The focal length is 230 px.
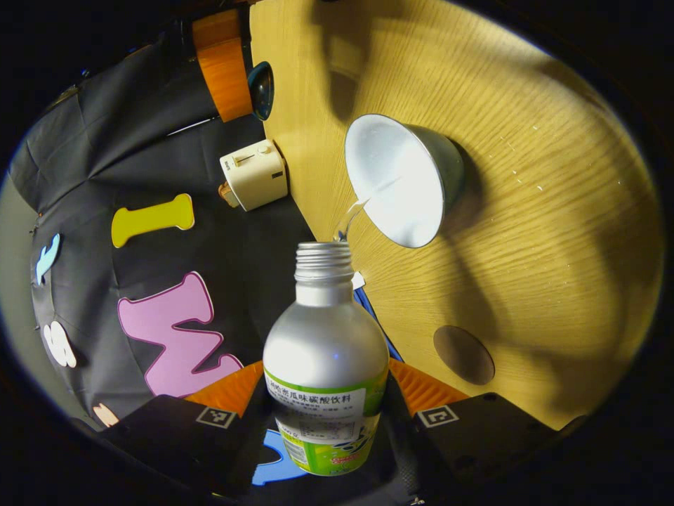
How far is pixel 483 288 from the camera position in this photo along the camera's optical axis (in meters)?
0.15

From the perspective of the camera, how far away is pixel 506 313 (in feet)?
0.44

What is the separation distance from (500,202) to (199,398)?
203 mm

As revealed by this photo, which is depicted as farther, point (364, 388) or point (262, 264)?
point (262, 264)

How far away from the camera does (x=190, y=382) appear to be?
14.40 inches

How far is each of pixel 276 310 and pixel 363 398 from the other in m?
0.49

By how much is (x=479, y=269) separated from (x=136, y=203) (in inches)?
38.21

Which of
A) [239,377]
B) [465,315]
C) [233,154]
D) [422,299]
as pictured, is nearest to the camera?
[239,377]

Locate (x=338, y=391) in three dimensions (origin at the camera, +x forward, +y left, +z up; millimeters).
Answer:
(76, -1, -65)

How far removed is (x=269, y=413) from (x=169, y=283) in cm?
57.2

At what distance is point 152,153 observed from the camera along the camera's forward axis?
1.938 ft

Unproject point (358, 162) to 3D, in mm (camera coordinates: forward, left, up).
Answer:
(144, -15, 71)

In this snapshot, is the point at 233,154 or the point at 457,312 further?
the point at 233,154

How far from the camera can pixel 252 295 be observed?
537mm

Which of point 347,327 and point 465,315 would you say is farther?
point 465,315

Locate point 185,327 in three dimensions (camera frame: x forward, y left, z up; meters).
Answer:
(0.431, 0.370, -0.209)

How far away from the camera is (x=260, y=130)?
25.99 inches

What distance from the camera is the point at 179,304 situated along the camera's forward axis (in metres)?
0.46

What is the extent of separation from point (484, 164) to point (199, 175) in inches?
34.89

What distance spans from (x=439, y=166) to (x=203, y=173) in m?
0.86

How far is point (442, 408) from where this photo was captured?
0.06 metres

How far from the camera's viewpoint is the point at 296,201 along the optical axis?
693 millimetres

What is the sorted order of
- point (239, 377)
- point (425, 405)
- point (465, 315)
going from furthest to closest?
point (465, 315), point (239, 377), point (425, 405)
